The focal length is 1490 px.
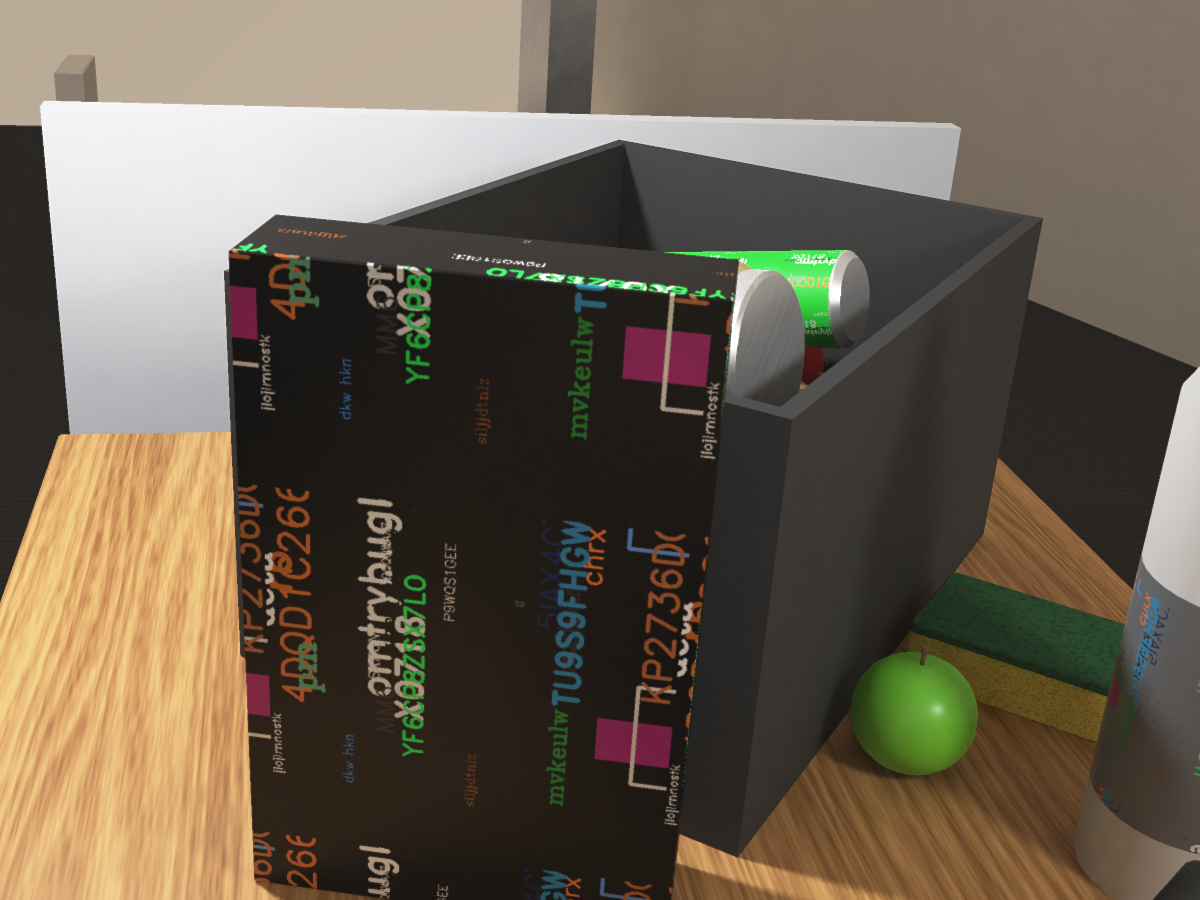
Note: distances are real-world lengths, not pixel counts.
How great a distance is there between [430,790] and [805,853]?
187 mm

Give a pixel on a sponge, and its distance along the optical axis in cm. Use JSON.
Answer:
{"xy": [1022, 652], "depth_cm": 80.0}

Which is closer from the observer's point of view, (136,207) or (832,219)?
(832,219)

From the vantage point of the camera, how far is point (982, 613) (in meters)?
0.84

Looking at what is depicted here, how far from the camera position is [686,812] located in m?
0.69

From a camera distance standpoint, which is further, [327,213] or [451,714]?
[327,213]

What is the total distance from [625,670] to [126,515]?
1.607 feet

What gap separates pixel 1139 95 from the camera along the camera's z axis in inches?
134.77

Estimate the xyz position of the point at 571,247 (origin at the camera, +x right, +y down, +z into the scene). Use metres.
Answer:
(-0.011, -0.077, 0.563)

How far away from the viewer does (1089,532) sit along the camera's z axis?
8.505 ft

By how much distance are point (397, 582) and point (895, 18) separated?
149.02 inches

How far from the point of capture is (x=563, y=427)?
545 millimetres

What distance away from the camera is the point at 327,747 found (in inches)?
24.30

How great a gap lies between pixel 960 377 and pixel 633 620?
33.8 centimetres

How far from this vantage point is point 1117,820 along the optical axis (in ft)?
2.19

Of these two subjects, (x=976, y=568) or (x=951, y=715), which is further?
(x=976, y=568)

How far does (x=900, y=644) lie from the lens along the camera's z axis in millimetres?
870

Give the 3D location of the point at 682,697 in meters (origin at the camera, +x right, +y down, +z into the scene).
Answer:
(0.032, 0.097, 0.585)
